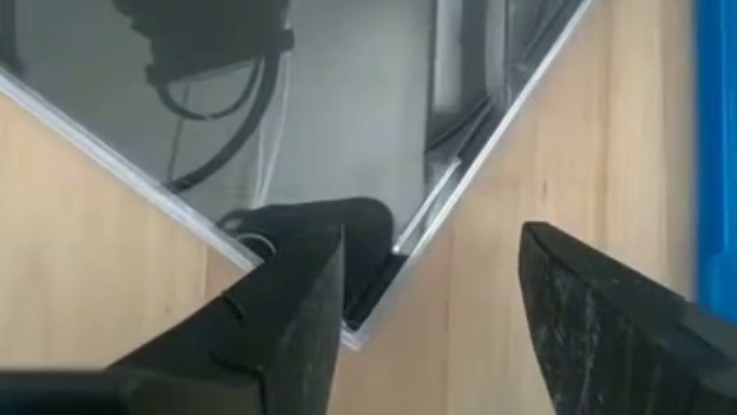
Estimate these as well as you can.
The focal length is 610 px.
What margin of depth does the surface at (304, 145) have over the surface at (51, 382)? 79 millimeters
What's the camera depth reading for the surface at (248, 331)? 70 millimeters
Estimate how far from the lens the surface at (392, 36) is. 121 millimeters
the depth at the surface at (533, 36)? 123 millimeters
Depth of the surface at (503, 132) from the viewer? 122 millimeters
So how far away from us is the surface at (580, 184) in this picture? 124 millimeters
